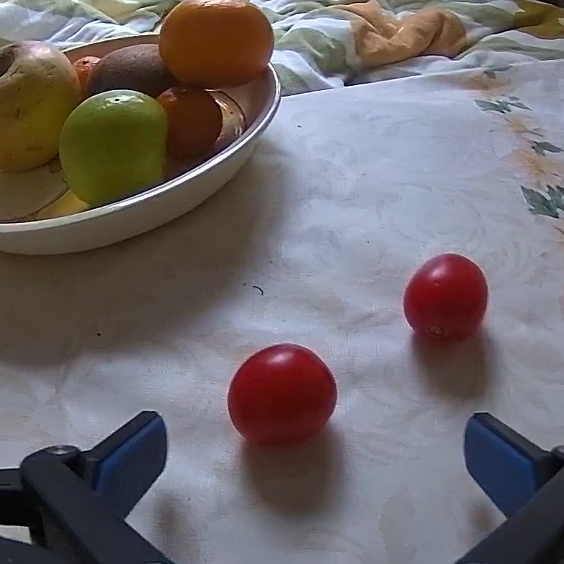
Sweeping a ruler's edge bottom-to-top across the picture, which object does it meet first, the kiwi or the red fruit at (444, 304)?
The red fruit.
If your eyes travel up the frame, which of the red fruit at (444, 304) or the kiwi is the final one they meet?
The kiwi.
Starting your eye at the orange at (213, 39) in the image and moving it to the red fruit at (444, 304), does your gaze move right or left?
Right.
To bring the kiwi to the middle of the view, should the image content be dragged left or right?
Right.
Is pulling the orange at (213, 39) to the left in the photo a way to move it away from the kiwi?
No.
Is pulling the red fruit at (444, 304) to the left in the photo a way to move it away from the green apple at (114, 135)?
No.
